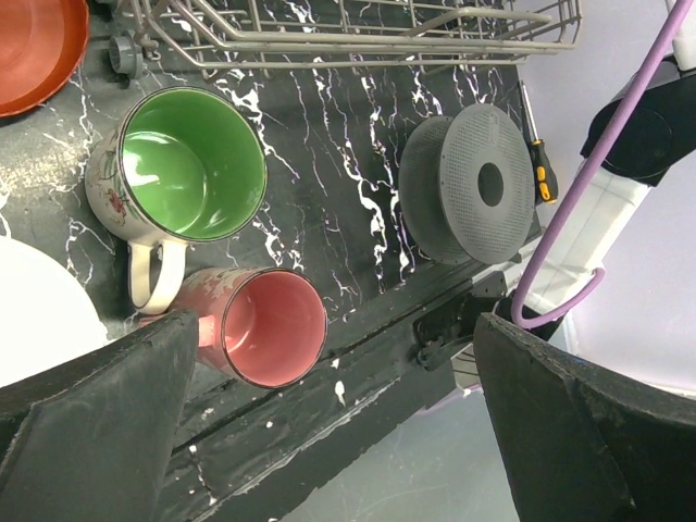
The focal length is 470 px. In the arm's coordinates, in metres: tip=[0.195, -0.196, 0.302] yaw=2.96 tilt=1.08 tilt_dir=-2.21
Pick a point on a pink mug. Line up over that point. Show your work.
Pink mug: at (270, 326)
Going straight down, the gripper lands at: (107, 296)
Offset right in the picture ~ 0.119 m
Offset up in the picture ~ -0.026 m
Picture right, in the arm's axes = (cos(yaw), sin(yaw)) = (cos(2.96), sin(2.96)) = (-0.984, 0.181)
Picture up, in the arm's axes = (-sin(yaw), cos(yaw)) = (-0.181, -0.984)
Move = offset right * picture right + offset up * picture up = 0.119 * (-0.984, 0.181) + (-0.026) * (-0.181, -0.984) = (-0.112, 0.047) m
Target = tip + move = (0.195, -0.196) + (-0.112, 0.047) = (0.083, -0.149) m
Length of the move = sqrt((-0.112)**2 + 0.047**2) = 0.121 m
Lined up before moving (within 0.02 m)? 0.121 >= 0.02, so no
